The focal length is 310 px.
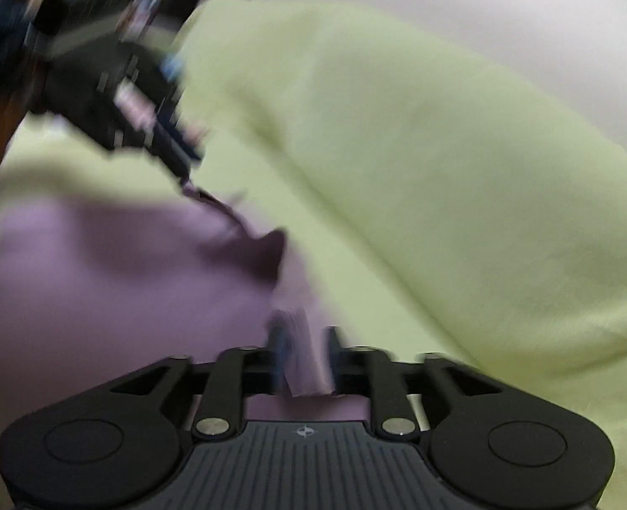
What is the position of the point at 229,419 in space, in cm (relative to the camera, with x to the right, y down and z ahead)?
(-1.7, 3.4, 5.7)

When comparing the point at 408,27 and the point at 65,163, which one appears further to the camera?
the point at 408,27

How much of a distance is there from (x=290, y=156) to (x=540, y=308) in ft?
2.01

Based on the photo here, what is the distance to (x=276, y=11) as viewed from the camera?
78.9 cm

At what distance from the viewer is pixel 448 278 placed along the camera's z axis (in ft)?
1.61

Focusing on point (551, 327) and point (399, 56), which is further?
point (399, 56)

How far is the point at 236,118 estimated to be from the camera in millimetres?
857

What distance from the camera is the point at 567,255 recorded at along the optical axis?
35.6 cm

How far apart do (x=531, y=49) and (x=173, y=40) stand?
1.52 metres

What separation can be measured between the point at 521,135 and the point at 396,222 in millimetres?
272

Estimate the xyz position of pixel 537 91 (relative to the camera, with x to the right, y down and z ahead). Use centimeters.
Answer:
(36.5, -26.7, 35.8)

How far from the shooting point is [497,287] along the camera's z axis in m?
0.43

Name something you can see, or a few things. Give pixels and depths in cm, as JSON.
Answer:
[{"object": "wall", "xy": [497, 33], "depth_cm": 40.9}]

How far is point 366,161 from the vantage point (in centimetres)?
57.9

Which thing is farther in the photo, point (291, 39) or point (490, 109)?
point (291, 39)

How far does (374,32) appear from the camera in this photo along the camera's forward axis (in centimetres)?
54.8

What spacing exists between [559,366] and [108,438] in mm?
570

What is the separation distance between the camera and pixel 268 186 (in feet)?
1.81
